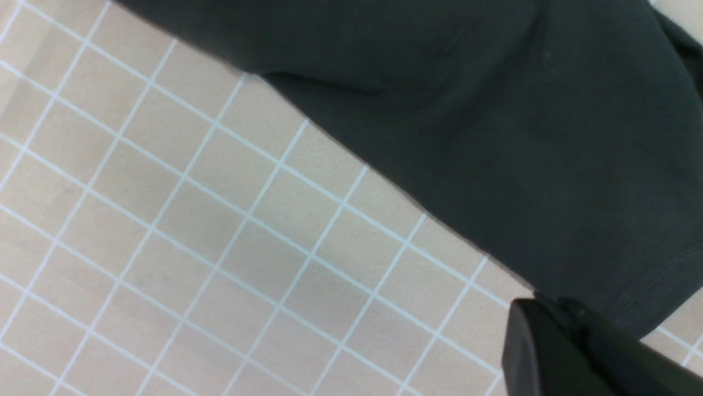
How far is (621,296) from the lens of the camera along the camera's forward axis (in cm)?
31.2

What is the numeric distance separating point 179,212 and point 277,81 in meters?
0.10

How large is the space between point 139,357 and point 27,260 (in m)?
0.10

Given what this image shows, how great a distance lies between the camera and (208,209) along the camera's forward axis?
0.32 metres

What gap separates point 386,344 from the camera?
326 millimetres

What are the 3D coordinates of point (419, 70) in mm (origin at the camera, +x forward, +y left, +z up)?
(308, -36, 84)

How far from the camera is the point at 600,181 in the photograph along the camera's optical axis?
30.6cm

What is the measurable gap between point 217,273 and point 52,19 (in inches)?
7.46

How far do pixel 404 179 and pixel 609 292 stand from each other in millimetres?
147

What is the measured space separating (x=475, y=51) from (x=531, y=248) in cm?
12.7

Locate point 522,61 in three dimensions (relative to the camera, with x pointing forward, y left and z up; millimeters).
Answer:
(301, -97, 87)

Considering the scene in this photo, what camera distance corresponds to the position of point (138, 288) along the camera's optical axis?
0.32 metres

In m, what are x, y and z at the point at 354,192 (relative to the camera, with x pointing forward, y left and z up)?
(0.320, 0.005, 0.010)

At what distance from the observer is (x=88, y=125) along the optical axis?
31.6 cm

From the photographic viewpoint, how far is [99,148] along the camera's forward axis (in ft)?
1.04

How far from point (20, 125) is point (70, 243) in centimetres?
8.1

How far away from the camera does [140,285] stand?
0.32 m

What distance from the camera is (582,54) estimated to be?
0.966 feet
